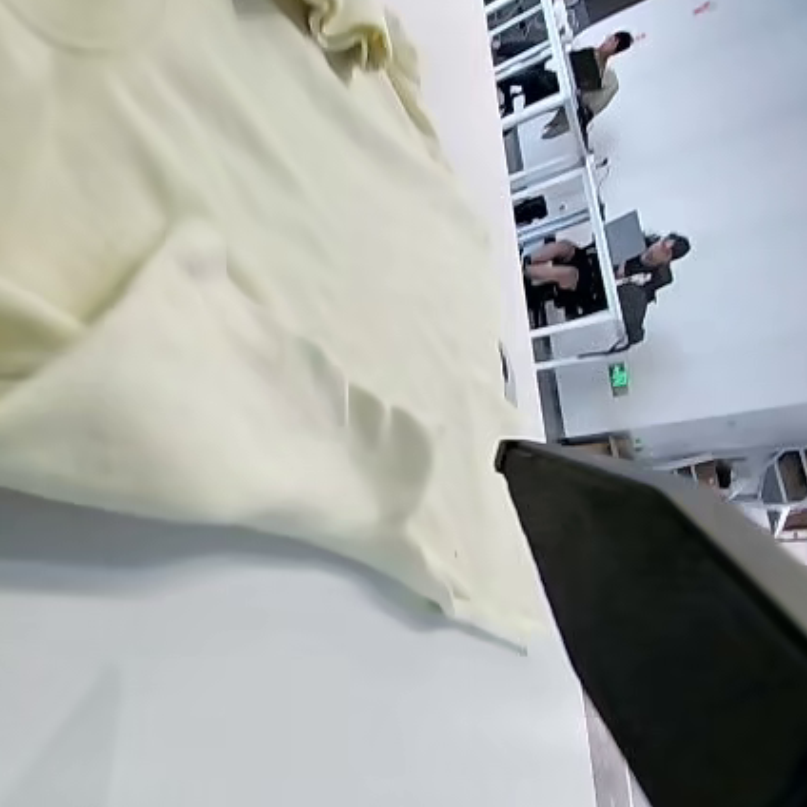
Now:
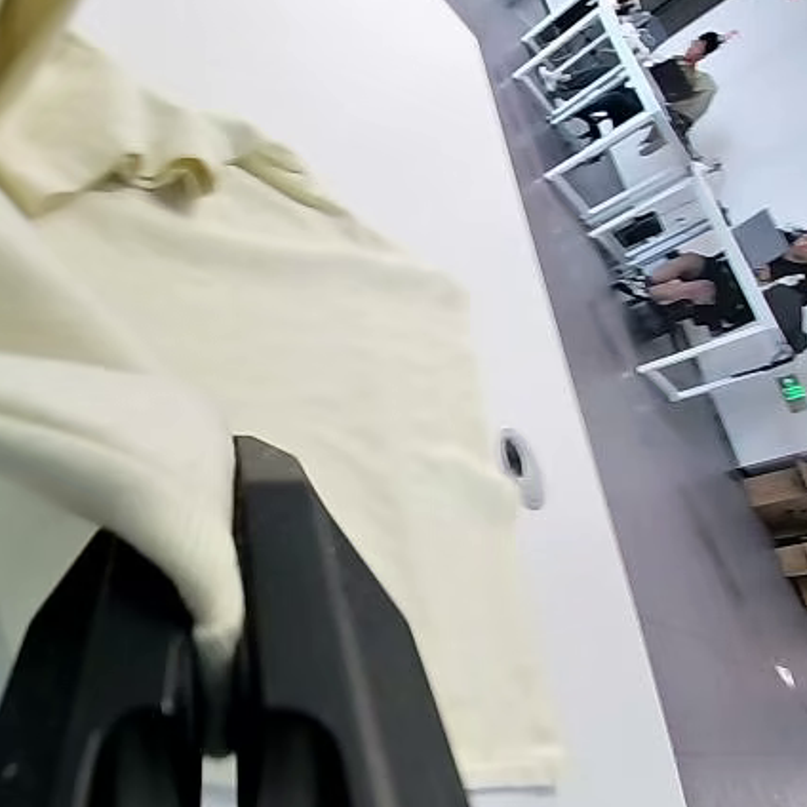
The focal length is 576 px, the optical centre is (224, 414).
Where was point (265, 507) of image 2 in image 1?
on the gripper
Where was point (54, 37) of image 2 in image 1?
out of view
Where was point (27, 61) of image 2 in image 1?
out of view
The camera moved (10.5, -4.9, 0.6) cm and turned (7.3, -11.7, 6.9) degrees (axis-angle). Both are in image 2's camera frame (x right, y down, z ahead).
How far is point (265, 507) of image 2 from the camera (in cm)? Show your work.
In image 1: it moves with the camera, so can't triangulate
Estimated depth ~ 6.8 cm
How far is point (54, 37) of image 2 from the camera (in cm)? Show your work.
In image 1: out of view, so can't triangulate
Estimated depth ~ 20.9 cm
